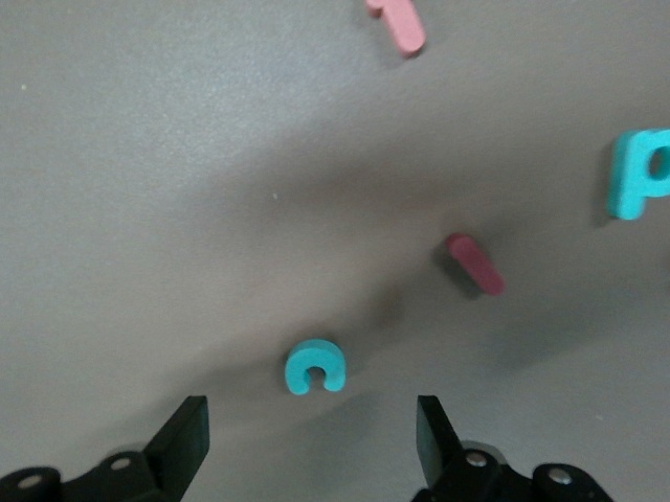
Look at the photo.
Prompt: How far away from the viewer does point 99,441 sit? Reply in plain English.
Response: The distance between the lens and point 99,441 is 0.18 metres.

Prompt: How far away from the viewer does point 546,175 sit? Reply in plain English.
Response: The distance between the lens and point 546,175 is 0.15 metres.

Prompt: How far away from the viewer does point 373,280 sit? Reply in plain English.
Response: The distance between the lens and point 373,280 is 0.16 metres.

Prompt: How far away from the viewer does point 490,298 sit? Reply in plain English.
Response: The distance between the lens and point 490,298 is 0.16 metres.

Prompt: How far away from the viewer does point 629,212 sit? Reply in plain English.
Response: The distance between the lens and point 629,212 is 0.15 metres.

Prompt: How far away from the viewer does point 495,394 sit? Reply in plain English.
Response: The distance between the lens and point 495,394 is 0.17 metres.

